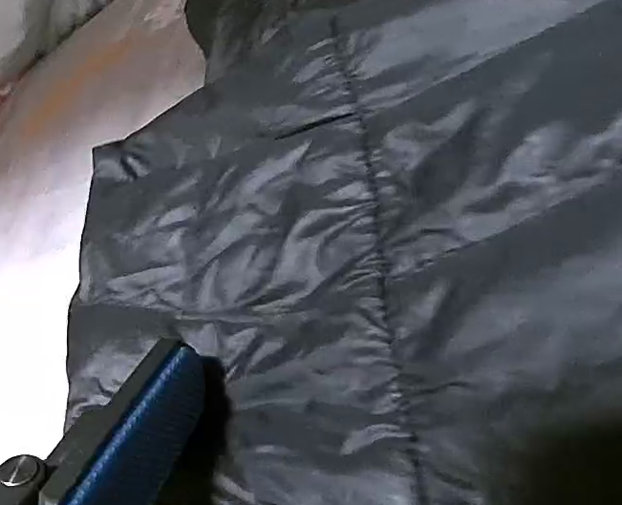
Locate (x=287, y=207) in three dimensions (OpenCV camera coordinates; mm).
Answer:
(-5, -10, 129)

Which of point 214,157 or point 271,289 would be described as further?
point 214,157

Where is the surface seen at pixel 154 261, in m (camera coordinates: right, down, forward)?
(-0.040, 0.003, 0.145)

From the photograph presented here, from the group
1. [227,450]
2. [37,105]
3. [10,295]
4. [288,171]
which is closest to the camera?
[227,450]

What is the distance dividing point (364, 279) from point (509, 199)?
31 mm

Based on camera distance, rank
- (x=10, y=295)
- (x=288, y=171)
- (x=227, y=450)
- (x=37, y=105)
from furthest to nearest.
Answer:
1. (x=37, y=105)
2. (x=10, y=295)
3. (x=288, y=171)
4. (x=227, y=450)

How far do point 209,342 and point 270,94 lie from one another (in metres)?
0.067

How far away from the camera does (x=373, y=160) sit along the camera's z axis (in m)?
0.122

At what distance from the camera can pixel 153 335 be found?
5.24 inches

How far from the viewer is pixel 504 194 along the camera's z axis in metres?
0.100

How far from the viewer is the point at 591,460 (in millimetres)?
73

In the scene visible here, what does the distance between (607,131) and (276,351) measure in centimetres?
7.4

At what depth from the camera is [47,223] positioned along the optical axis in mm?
300

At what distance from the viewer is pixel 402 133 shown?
12.1 cm

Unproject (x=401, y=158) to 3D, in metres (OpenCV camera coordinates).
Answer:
(0.018, -0.019, 0.118)

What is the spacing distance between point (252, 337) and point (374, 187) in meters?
0.039

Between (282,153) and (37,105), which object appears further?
(37,105)

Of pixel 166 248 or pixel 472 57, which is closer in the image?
pixel 472 57

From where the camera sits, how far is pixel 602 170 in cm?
8.9

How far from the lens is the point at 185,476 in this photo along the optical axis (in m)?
0.109

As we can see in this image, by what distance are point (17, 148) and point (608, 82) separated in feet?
1.532

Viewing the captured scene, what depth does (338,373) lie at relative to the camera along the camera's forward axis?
0.339 feet
